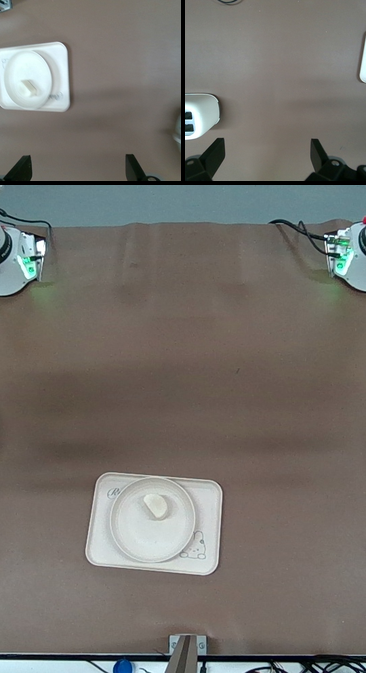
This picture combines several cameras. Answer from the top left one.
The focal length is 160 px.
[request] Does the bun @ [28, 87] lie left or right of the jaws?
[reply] Left
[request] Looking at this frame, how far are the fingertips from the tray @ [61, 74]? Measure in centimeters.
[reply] 39 cm
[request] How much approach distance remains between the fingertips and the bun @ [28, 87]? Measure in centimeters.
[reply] 39 cm
